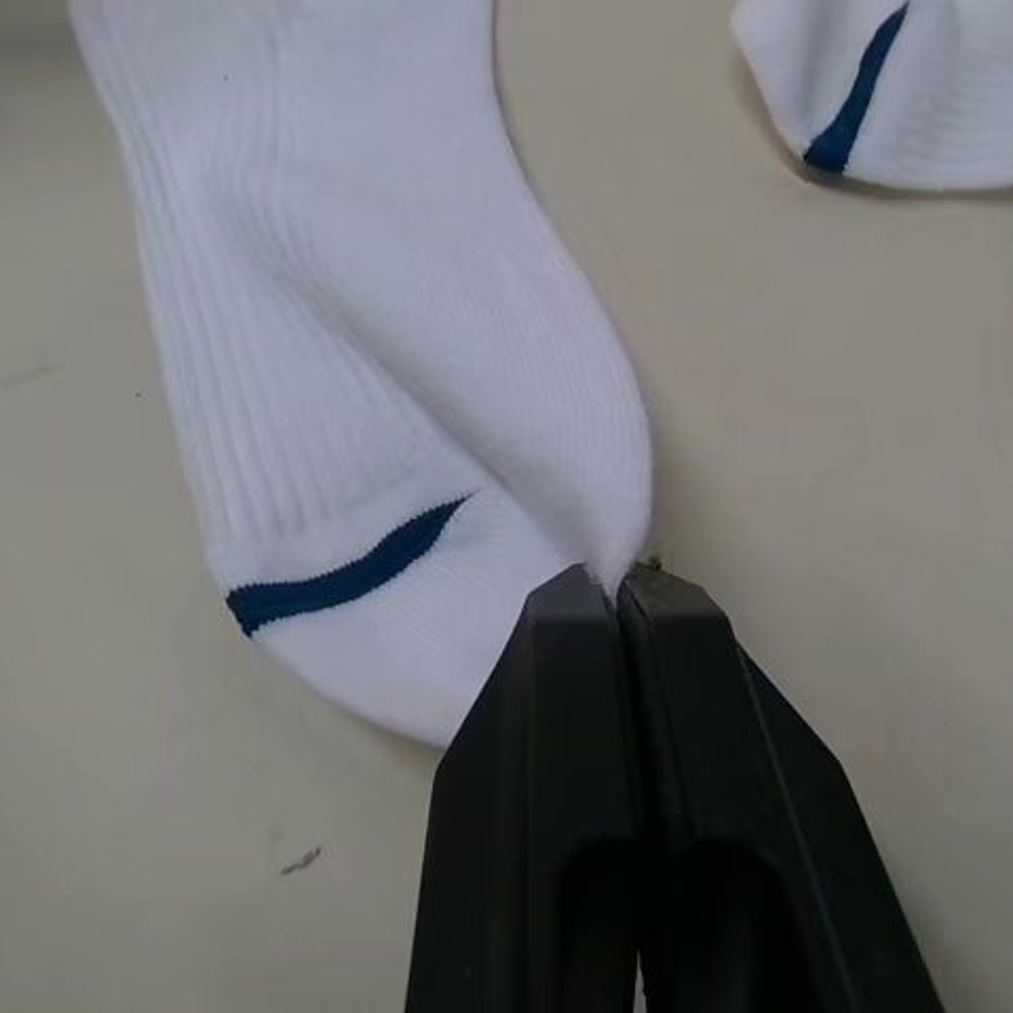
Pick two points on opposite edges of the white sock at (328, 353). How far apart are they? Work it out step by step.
Real size ≈ 7.2 cm
Edges: (168, 393), (588, 290)
Apparent size = √((588 - 168)² + (393 - 290)²) = 432 px
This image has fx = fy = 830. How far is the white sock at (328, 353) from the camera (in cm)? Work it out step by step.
Depth = focal length · real size / apparent size = 830 · 7.2 / 432 = 13.8 cm
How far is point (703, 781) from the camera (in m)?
0.06
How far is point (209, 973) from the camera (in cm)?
9.9
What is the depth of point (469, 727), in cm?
7.1
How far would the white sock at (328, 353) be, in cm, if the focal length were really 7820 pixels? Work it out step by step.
Depth = focal length · real size / apparent size = 7820 · 7.2 / 432 = 130.3 cm
